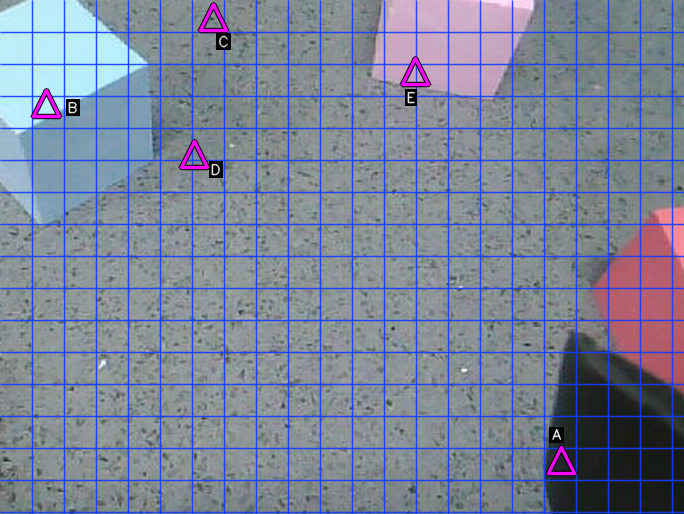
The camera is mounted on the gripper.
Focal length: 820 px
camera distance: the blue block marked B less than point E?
Yes.
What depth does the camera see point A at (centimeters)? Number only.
10.3
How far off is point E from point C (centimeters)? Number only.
11.1
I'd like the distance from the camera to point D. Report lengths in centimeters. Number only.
37.6
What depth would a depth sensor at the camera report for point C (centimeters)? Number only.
42.6
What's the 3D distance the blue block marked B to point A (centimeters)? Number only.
25.4
